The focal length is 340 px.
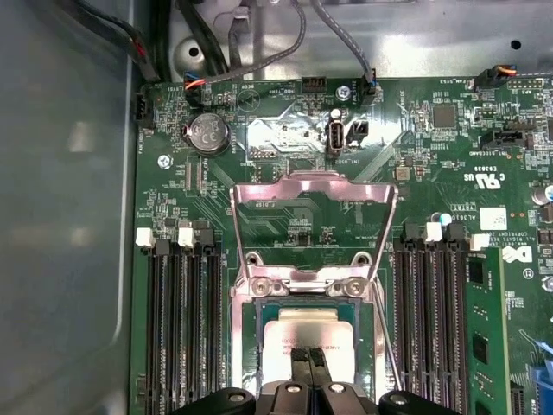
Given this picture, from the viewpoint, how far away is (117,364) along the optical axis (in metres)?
0.17

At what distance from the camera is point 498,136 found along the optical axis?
0.17 meters

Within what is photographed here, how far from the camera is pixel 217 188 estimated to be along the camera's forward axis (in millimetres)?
179

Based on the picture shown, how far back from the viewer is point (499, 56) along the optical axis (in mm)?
192

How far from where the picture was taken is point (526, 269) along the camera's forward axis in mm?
170

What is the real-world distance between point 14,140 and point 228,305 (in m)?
0.11

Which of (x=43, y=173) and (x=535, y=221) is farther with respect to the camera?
(x=535, y=221)

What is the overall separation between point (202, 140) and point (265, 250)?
0.07 m

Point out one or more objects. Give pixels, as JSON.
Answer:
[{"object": "cpu cover", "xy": [314, 181]}]

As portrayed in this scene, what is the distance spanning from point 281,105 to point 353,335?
0.12 meters

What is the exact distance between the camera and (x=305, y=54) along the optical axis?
0.645ft

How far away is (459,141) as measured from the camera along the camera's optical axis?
6.92 inches

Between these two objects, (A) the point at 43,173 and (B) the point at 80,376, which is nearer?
(A) the point at 43,173

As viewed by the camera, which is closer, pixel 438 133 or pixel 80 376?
pixel 80 376

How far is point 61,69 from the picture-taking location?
0.13m

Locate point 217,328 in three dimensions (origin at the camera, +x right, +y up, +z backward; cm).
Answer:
(-2.9, -5.8, -17.1)

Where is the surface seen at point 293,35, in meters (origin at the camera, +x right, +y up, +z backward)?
(0.010, 0.103, -0.199)

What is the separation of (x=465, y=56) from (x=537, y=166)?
0.07 meters
